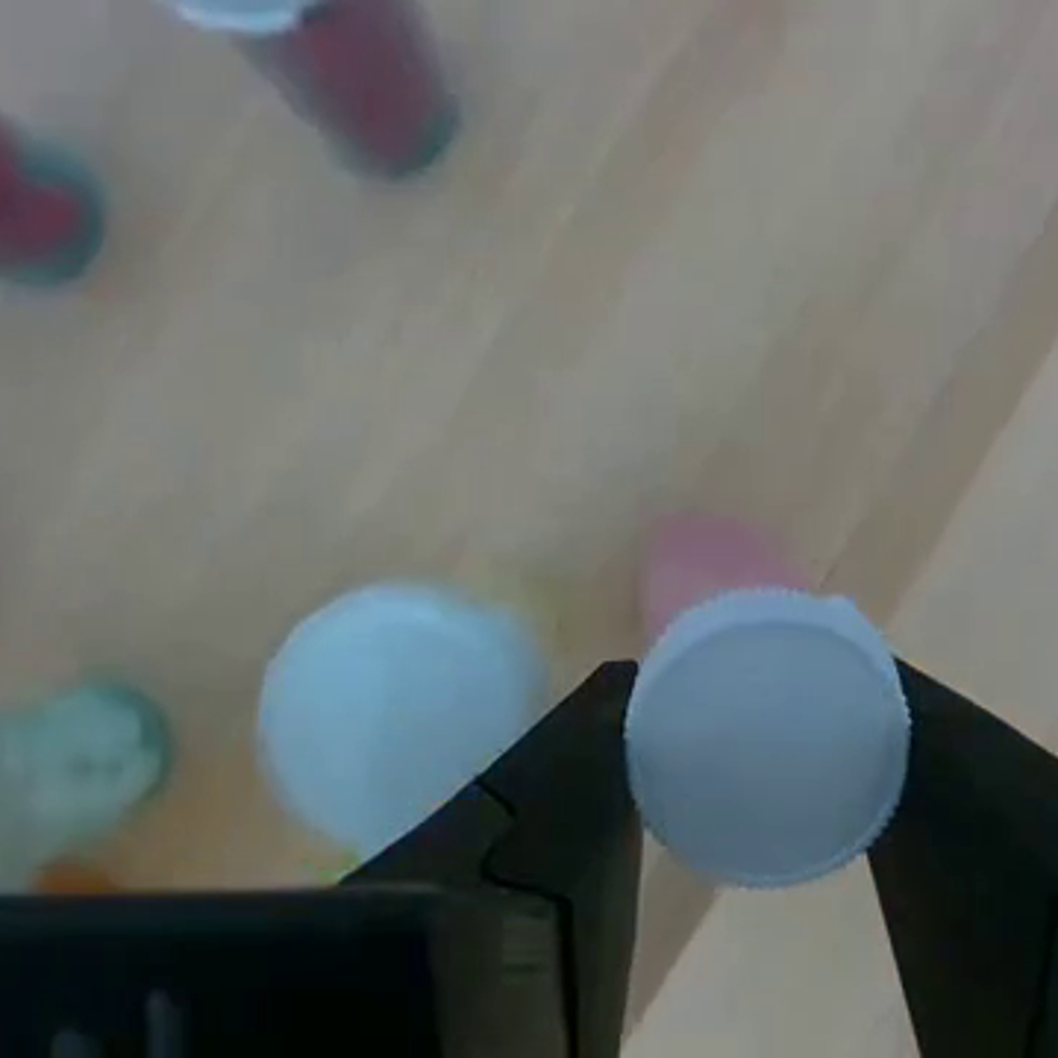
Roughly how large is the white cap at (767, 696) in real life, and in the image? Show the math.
True span ≈ 2.6 cm
Edge pixels: (767, 589), (767, 886)
Span in pixels = 886 - 589 = 297 px
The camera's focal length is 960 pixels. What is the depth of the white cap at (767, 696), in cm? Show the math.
Depth = focal length · true span / span in pixels = 960 · 2.6 / 297 = 8.4 cm
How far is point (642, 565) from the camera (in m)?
0.152
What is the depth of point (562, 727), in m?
0.085
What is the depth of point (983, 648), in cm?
20.1
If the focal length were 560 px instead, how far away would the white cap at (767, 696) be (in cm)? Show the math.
Depth = focal length · true span / span in pixels = 560 · 2.6 / 297 = 4.9 cm
